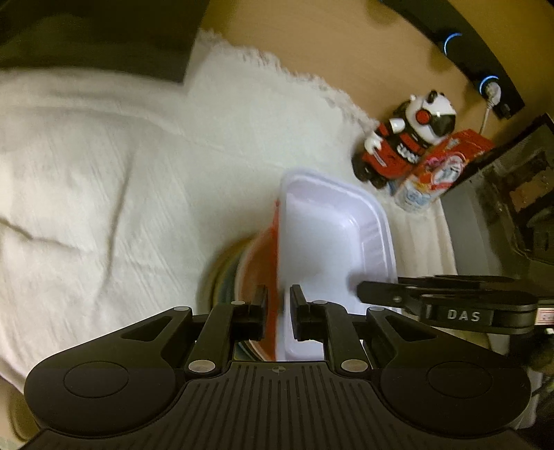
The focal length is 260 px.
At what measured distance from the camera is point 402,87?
41.3 centimetres

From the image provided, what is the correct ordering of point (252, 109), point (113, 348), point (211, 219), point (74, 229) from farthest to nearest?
point (252, 109) > point (211, 219) > point (74, 229) > point (113, 348)

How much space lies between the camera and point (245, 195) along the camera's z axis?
382mm

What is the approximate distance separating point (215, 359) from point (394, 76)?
1.711 feet

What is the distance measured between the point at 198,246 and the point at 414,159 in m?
0.397

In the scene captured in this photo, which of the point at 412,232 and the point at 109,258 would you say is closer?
the point at 109,258

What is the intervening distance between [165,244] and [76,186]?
145 millimetres

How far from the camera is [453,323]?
5.43 inches

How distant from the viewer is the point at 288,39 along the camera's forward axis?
1.160 feet

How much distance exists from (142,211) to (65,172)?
123 mm

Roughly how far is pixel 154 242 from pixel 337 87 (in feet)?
1.371

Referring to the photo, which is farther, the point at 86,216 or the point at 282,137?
the point at 282,137

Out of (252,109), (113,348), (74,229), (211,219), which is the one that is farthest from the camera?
(252,109)

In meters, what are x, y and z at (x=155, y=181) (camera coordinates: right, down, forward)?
(-0.164, -0.061, 0.317)

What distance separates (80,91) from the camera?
25.6 cm

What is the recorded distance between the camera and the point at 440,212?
0.555 metres

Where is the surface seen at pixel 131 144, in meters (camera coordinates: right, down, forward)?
(-0.199, -0.113, 0.300)

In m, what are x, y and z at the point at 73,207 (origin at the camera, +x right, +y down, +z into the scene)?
(-0.253, -0.025, 0.246)

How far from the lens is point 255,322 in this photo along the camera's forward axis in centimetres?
9.6

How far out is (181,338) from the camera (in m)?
0.076

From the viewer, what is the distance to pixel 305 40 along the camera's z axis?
1.161 ft

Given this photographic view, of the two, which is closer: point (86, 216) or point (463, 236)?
point (86, 216)

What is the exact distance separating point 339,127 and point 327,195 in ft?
1.040
